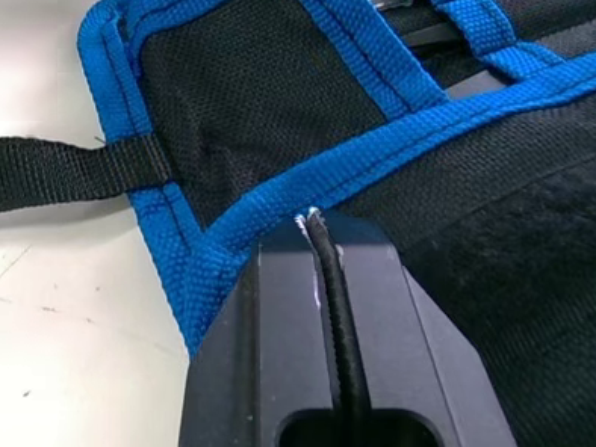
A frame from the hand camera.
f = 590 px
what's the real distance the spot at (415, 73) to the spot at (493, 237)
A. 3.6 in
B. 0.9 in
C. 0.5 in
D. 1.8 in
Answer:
D
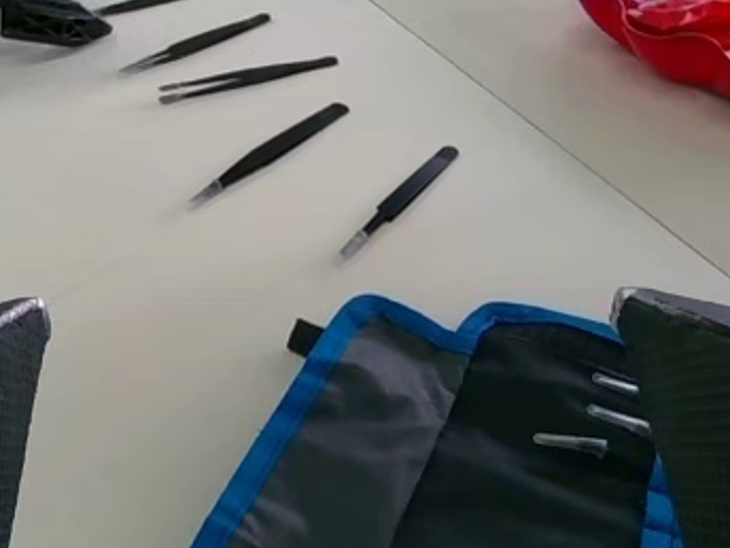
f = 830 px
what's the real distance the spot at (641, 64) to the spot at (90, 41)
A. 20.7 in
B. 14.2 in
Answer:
B
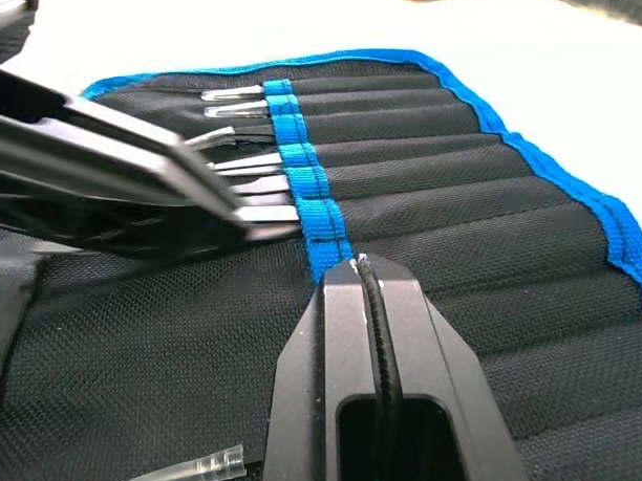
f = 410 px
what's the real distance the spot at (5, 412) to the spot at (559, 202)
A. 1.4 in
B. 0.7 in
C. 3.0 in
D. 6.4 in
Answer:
D
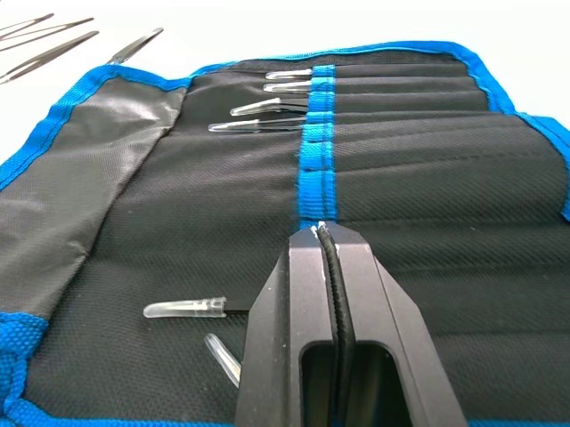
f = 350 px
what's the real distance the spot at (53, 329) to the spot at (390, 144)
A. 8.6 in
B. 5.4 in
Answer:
B
